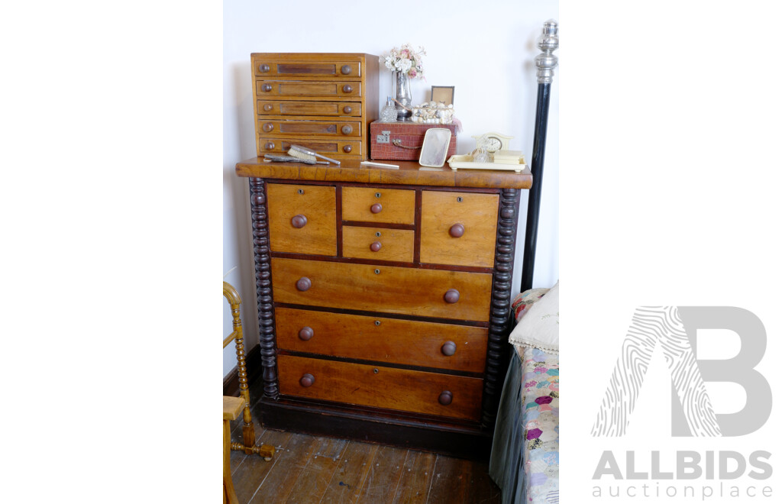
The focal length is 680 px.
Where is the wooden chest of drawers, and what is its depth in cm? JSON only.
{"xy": [385, 299], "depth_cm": 279.3}
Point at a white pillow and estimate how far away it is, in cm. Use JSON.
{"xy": [541, 324], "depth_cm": 255.8}
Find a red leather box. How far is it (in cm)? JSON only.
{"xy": [402, 140], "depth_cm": 277.8}
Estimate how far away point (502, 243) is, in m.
2.59
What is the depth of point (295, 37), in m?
3.04
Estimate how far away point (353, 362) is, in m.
2.94
